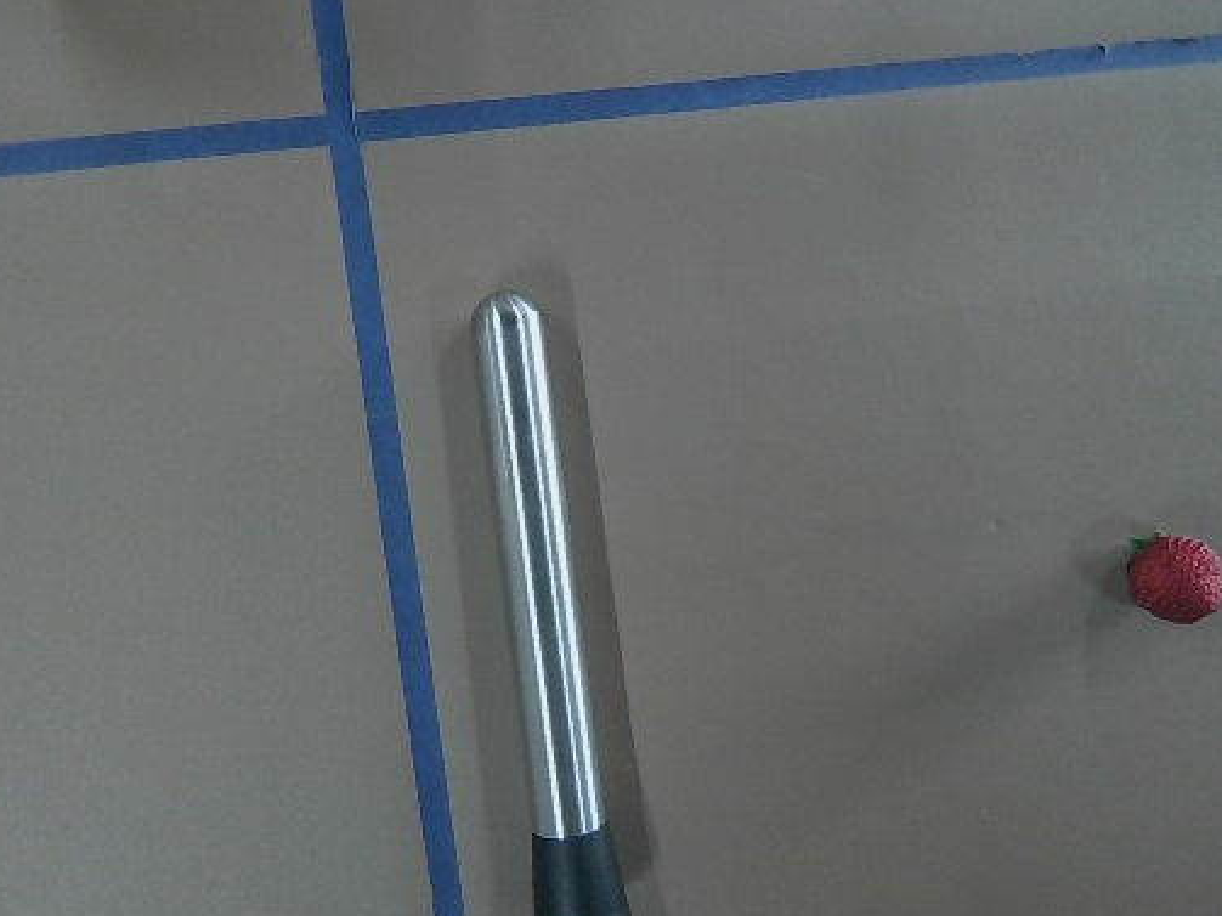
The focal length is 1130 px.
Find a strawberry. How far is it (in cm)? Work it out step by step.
Position in the image: (1177, 574)
Edges: (1177, 535), (1177, 623)
Span in pixels = 623 - 535 = 88 px
Real span ≈ 3.0 cm
Distance from the camera = focal length × real span / span in pixels = 1130 × 3.0 / 88 = 38.5 cm
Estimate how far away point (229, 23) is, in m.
0.357
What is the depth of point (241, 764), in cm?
36.2
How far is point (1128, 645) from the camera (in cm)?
40.8
